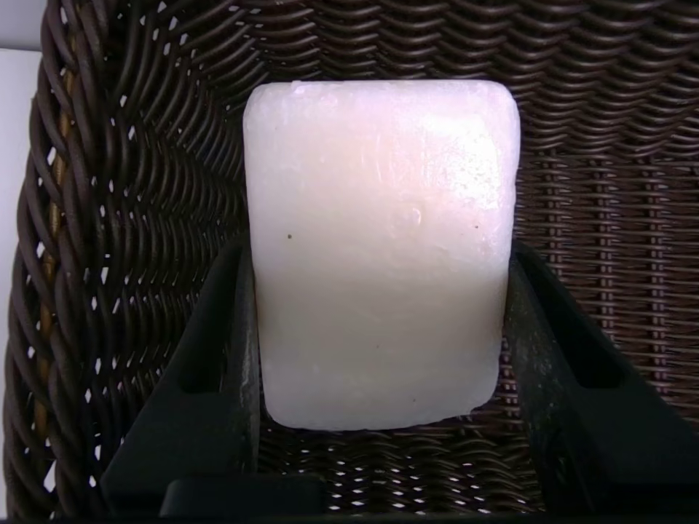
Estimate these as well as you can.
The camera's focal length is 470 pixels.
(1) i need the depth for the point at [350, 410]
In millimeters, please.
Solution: That's 122 millimeters.
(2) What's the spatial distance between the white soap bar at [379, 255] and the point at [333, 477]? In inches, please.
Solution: Somewhere around 3.9 inches.
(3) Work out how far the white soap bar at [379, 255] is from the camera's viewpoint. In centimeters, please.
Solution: The white soap bar at [379, 255] sits about 11.2 centimeters away.
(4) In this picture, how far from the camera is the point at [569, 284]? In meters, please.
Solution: Roughly 0.204 meters.
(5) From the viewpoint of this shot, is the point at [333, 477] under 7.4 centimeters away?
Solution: nope
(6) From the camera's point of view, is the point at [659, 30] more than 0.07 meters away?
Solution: yep
